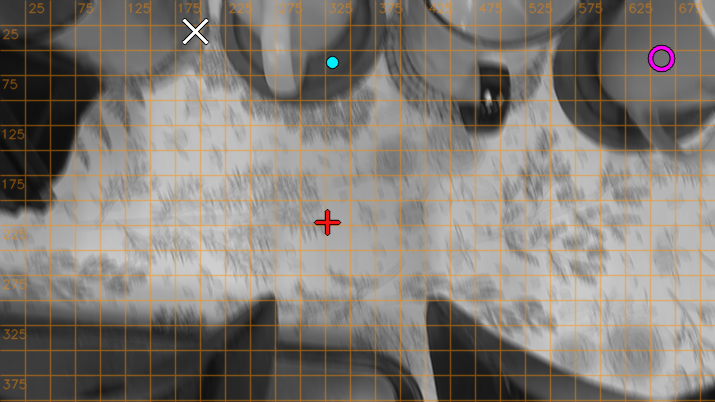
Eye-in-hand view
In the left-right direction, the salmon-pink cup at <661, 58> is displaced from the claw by 15 centimeters right.
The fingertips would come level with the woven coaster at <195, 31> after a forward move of 23 centimeters.
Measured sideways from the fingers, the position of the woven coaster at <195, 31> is 11 centimeters left.
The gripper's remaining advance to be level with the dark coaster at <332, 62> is 21 centimeters.
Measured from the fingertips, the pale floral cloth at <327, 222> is 16 centimeters away.
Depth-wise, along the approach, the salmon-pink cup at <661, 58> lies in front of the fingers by 14 centimeters.
